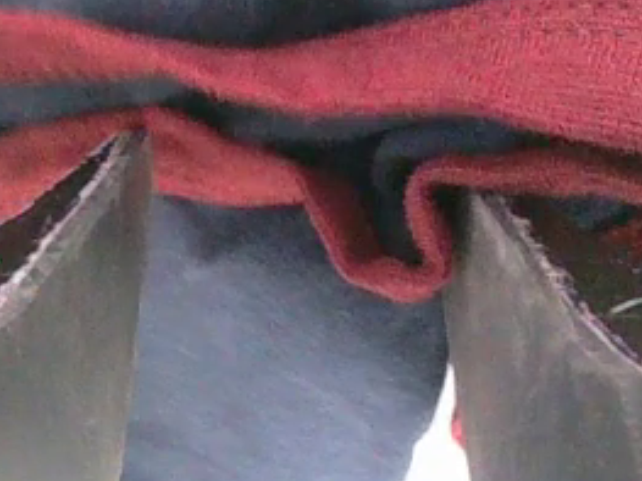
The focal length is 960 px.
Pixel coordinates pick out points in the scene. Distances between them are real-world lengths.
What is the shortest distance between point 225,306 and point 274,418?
2.6 centimetres

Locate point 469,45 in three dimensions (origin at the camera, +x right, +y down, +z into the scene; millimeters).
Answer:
(19, -26, 125)

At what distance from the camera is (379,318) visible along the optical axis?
165 mm

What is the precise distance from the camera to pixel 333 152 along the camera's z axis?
14.8cm

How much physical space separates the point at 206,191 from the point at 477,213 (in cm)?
4.9

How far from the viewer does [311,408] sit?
0.592 feet

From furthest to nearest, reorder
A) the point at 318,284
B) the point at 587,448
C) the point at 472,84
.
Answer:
the point at 318,284, the point at 472,84, the point at 587,448

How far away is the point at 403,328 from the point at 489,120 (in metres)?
0.05

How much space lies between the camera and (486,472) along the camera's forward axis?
122 millimetres

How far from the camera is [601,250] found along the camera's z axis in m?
0.11

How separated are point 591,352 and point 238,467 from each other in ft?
0.39

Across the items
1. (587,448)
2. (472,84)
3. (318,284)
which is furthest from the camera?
(318,284)

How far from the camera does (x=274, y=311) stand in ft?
0.56

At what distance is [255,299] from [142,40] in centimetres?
5.1

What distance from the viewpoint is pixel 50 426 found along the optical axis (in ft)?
0.34

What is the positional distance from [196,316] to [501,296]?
0.07m

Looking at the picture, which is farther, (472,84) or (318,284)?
(318,284)

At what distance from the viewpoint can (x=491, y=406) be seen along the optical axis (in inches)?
4.75

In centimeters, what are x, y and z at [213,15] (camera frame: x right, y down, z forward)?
(-1.6, -3.4, 14.2)

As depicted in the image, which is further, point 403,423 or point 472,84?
point 403,423

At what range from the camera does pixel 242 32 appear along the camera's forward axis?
14.2cm

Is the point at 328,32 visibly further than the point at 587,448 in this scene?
Yes

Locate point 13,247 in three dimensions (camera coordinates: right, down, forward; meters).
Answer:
(-0.034, 0.001, 0.105)
